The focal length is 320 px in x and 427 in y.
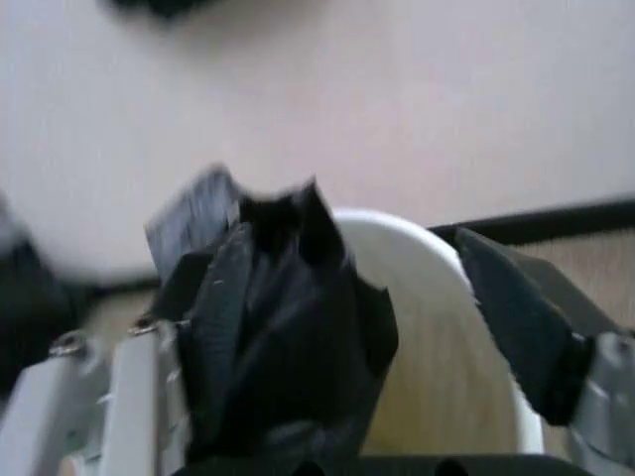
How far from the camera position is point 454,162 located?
497 mm

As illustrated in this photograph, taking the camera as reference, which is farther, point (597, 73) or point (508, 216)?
point (508, 216)

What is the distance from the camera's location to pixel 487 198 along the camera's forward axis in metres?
0.520

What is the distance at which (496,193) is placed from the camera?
0.515 meters

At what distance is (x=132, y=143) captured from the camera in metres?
0.545

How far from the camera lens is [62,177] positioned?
591mm

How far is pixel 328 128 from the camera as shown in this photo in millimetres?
497

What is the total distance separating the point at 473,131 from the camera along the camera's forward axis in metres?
0.470

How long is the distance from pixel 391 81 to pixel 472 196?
0.202 metres

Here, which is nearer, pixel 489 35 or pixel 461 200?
pixel 489 35

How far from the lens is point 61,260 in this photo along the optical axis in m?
0.701

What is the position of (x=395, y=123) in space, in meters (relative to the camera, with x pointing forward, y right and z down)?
(0.479, 0.121, -0.131)

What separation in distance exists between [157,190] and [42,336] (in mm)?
341

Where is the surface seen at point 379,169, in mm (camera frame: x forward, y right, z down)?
(519, 105, -86)

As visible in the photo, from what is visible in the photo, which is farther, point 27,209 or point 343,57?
point 27,209

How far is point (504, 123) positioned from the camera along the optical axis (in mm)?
459

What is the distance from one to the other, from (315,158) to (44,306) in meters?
0.610

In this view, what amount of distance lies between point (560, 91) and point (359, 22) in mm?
280

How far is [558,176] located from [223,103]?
52.1 cm

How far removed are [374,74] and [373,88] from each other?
1.5cm

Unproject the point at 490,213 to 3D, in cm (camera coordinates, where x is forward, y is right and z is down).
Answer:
(53.4, 29.5, -3.4)
